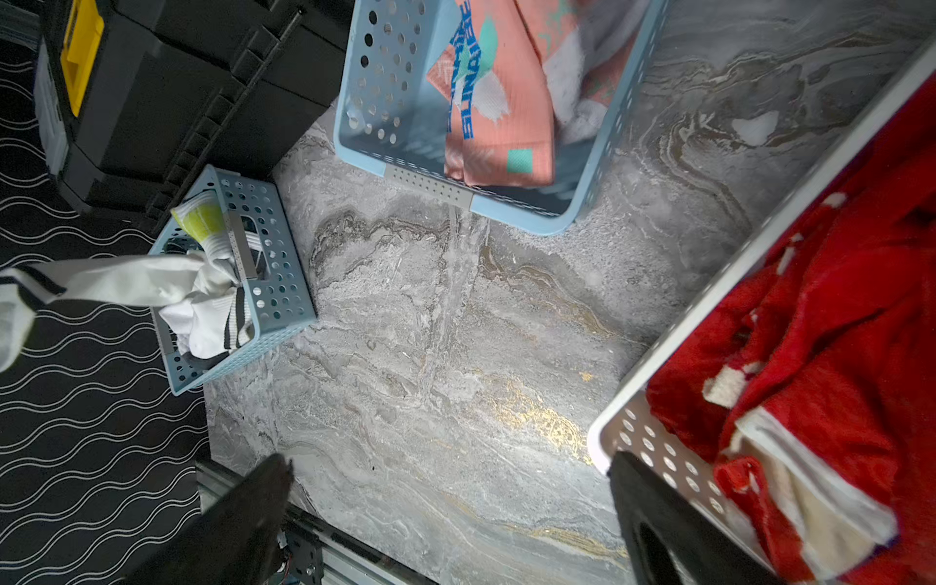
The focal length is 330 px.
To grasp the back blue basket at pixel (391, 118), the jaws have to slide left.
To point straight at the back blue basket at pixel (391, 118), the robot's hand shifts in its camera picture up.
Looking down the gripper's axis, the fingertips are behind the back blue basket at pixel (391, 118) by 281 millimetres.
